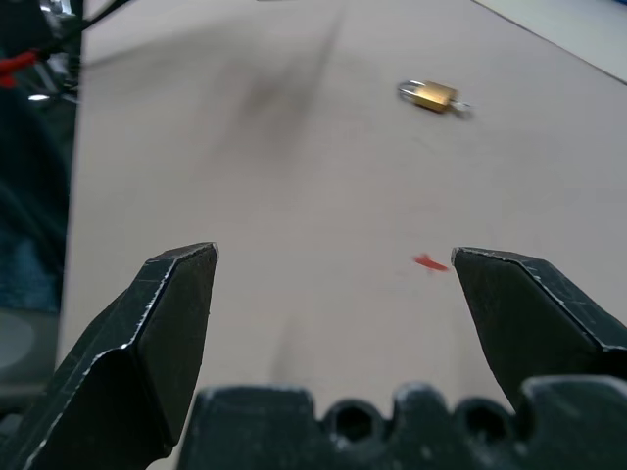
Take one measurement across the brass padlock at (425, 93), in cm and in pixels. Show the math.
Physical size ≈ 5.2 cm
Opposite edges: (400, 85), (469, 108)
Size in the image = √((469 - 400)² + (108 - 85)²) = 73 px
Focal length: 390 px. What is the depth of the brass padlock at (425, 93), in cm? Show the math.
Depth = focal length × physical size / size in the image = 390 × 5.2 / 73 = 27.8 cm
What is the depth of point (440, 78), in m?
0.29
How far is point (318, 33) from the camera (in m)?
0.34
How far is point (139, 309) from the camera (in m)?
0.06
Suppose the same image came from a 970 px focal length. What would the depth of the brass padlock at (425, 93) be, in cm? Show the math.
Depth = focal length × physical size / size in the image = 970 × 5.2 / 73 = 69.1 cm
